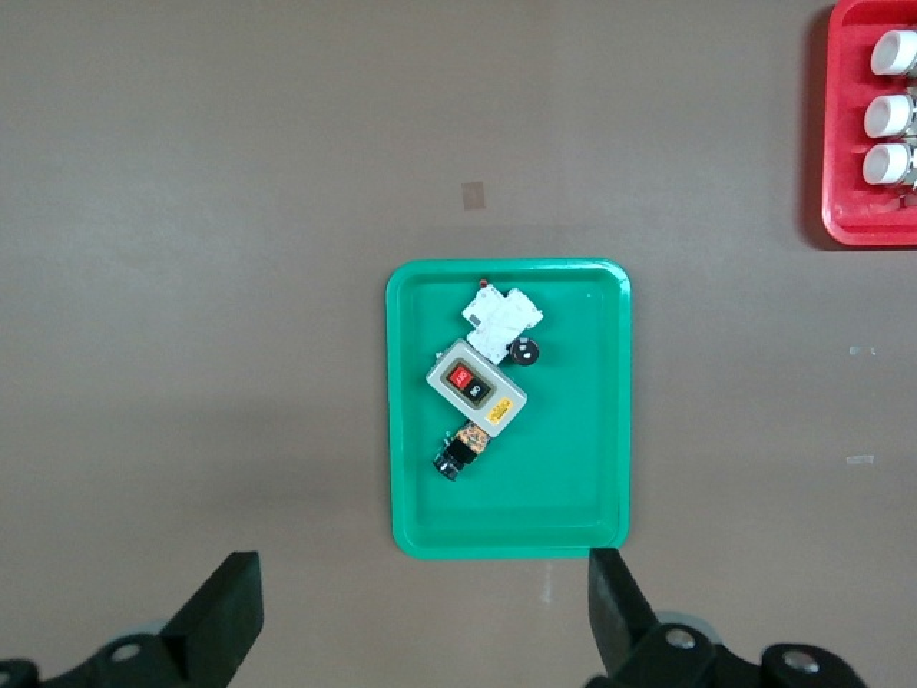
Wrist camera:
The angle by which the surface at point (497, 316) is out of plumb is 87 deg.
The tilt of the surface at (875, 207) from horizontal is 3 deg.
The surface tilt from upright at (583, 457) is 89 deg.
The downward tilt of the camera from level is 86 deg.
